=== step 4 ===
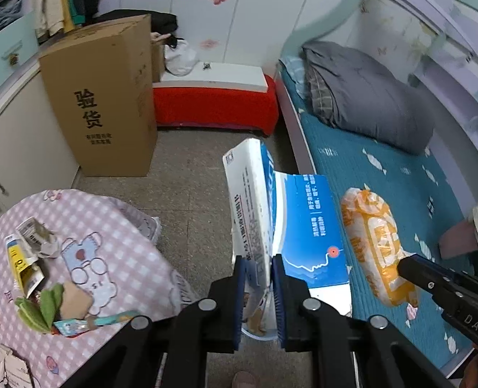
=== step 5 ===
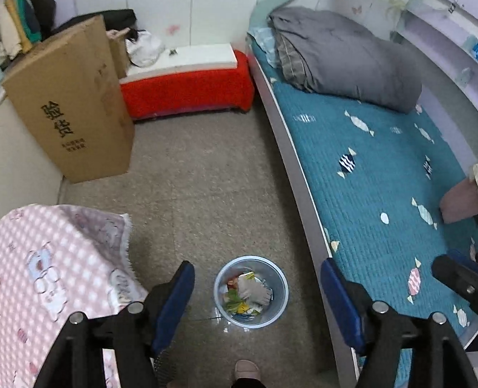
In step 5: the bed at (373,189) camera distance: 69.4 cm.
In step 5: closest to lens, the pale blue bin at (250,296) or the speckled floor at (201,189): The pale blue bin.
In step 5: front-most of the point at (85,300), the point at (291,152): The point at (85,300).
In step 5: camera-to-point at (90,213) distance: 41.1 cm.
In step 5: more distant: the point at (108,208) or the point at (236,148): The point at (236,148).
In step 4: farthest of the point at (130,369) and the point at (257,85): The point at (257,85).
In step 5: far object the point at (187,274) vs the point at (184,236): The point at (184,236).
